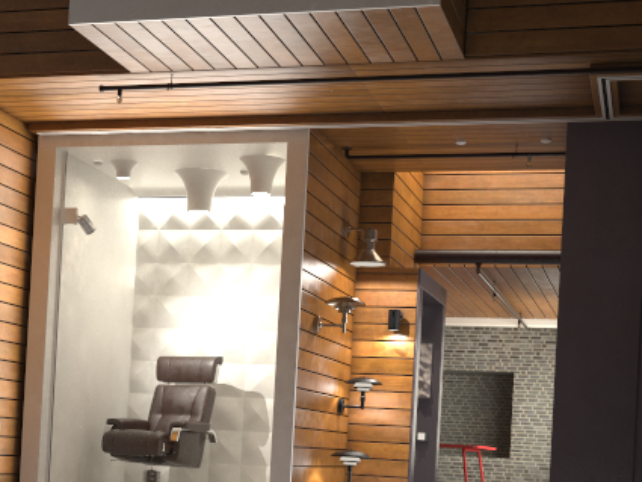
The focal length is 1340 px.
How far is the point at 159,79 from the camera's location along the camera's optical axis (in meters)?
8.38

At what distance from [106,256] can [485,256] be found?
10.8 feet

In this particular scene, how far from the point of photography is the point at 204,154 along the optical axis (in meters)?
9.77

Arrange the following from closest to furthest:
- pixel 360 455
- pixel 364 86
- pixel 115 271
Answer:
pixel 364 86
pixel 360 455
pixel 115 271

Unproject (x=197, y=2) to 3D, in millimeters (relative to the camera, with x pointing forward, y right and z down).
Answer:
(7197, -655, -1235)

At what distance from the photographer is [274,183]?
422 inches

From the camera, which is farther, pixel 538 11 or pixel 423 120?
pixel 423 120

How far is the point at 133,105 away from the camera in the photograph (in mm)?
9018

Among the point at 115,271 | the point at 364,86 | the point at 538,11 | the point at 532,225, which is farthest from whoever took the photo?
the point at 532,225

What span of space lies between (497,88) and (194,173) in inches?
110

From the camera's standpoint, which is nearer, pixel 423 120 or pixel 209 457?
pixel 423 120

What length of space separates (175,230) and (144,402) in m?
1.46

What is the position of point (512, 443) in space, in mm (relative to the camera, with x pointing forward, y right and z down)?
(18008, 2568, 2709)

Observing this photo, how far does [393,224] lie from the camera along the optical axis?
10.9m

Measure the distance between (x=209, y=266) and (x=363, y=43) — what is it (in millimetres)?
3910

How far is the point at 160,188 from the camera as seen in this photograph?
435 inches

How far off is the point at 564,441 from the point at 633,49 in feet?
8.37

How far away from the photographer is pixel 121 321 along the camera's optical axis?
10.9 m

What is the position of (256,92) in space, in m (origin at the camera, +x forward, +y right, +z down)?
(8.62, -0.42, -0.92)

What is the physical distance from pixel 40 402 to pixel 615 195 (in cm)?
417

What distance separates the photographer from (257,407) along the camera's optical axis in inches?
424

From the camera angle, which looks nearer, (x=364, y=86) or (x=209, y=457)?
(x=364, y=86)

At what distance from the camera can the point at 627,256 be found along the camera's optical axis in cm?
878
